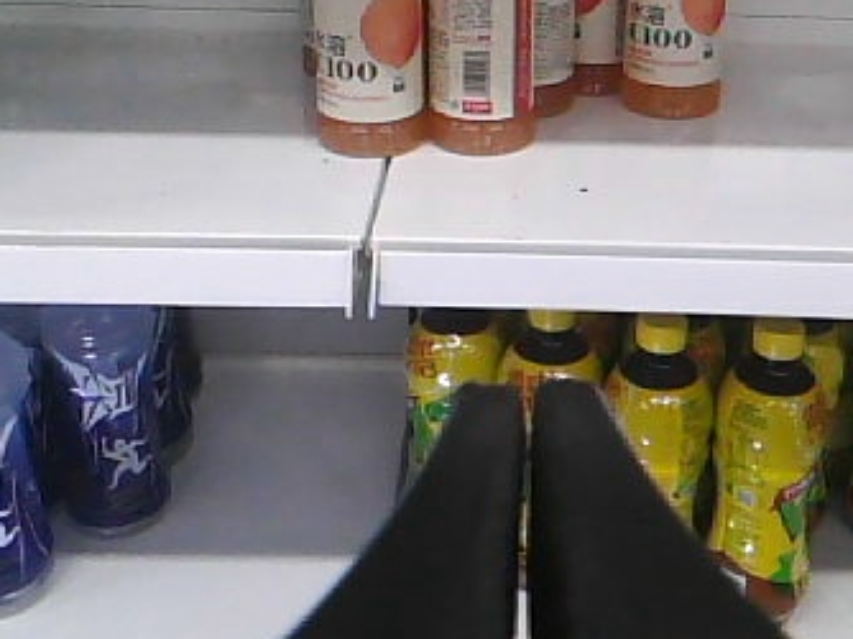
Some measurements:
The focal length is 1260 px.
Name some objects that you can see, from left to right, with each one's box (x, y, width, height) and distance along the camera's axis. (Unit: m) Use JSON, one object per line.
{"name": "yellow bottle", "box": [406, 309, 97, 166], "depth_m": 0.804}
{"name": "yellow bottle", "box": [498, 309, 102, 108], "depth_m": 0.779}
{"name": "yellow bottle", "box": [608, 314, 105, 213], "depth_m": 0.754}
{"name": "yellow bottle", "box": [710, 320, 117, 299], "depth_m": 0.749}
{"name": "yellow bottle", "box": [804, 320, 49, 207], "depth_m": 0.787}

